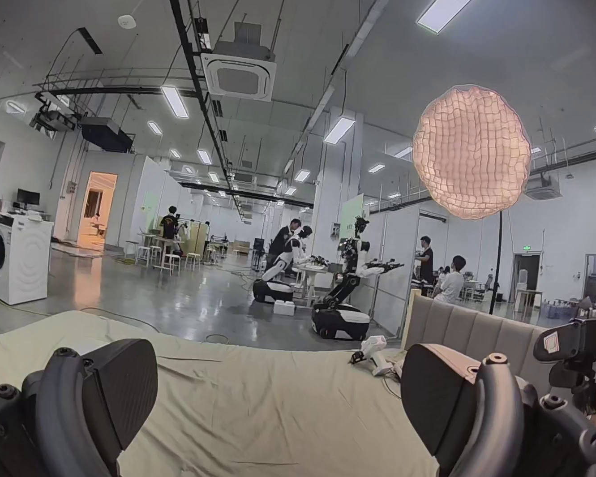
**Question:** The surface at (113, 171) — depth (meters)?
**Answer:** 6.1

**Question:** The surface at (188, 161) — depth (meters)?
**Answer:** 7.7

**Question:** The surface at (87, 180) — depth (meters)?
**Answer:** 5.8

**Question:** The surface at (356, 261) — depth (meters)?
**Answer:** 3.0

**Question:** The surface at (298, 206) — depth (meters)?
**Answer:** 8.5

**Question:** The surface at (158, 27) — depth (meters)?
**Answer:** 3.6

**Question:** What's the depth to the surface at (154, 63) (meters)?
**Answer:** 4.8

